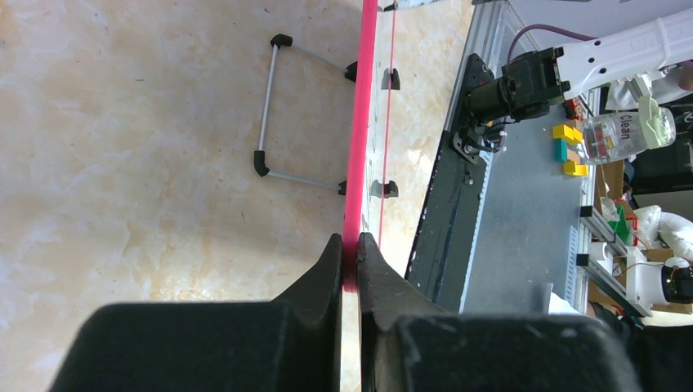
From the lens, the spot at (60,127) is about 258 mm away.
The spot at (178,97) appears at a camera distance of 312 mm.
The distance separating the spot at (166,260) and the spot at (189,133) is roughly 113 mm.
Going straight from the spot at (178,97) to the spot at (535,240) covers 671 mm.
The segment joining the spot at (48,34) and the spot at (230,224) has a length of 198 mm.
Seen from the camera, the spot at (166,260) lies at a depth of 292 mm.
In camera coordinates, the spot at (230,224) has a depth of 329 mm.
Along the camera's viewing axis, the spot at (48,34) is 260 mm out.
